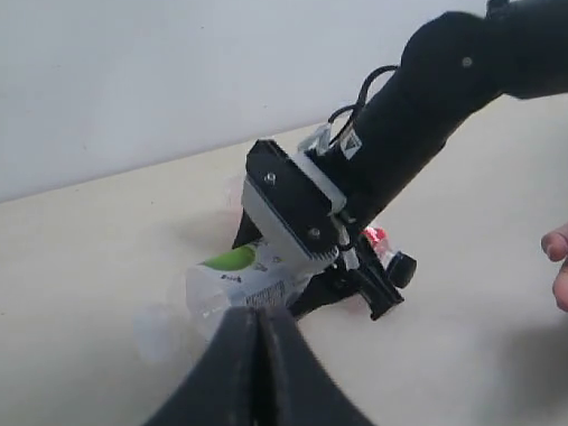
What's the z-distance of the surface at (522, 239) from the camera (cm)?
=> Around 61.3 centimeters.
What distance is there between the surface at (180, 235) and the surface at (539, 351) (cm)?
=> Just about 35.2 centimeters.
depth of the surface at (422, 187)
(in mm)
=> Estimated at 686 millimeters.
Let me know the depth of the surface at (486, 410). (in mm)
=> Close to 437 millimeters.
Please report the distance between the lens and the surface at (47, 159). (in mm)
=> Roughly 616 millimeters from the viewpoint.
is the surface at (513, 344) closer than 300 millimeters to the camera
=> No
